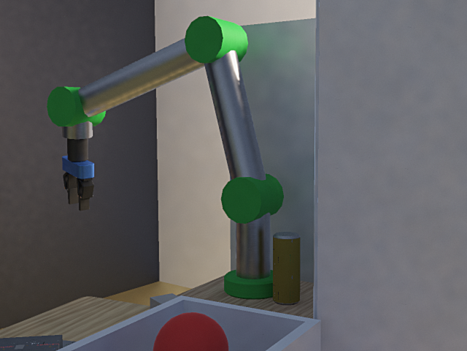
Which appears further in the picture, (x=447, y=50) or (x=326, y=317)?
(x=326, y=317)

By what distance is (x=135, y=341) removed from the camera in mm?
696

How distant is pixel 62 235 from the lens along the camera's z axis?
391.4 centimetres

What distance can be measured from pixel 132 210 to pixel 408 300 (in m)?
3.818

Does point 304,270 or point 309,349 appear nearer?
point 309,349

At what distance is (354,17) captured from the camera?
66.9cm

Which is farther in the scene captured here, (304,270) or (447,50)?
(304,270)

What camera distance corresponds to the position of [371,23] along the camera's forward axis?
0.667 metres

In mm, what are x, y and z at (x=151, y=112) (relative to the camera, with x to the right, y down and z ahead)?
(-619, -476, 4484)

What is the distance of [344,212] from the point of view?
69.1cm

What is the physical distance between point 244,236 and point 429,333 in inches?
21.47

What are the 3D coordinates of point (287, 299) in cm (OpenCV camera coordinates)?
(10.4, 23.6, 113.4)

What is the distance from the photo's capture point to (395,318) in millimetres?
694

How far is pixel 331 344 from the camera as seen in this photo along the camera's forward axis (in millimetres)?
707

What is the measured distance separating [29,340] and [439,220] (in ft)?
1.646

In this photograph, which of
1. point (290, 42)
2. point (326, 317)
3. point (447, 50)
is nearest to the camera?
point (447, 50)

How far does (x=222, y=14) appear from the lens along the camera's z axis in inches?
159.98

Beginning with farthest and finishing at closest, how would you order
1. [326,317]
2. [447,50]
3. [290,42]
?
1. [290,42]
2. [326,317]
3. [447,50]

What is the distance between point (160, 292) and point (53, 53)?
1.827 m

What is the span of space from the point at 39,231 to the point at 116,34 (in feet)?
4.807

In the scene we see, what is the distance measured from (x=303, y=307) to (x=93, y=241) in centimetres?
319.4

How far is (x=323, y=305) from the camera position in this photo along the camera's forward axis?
0.704 metres

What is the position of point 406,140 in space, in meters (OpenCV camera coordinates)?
(0.196, -0.040, 0.674)
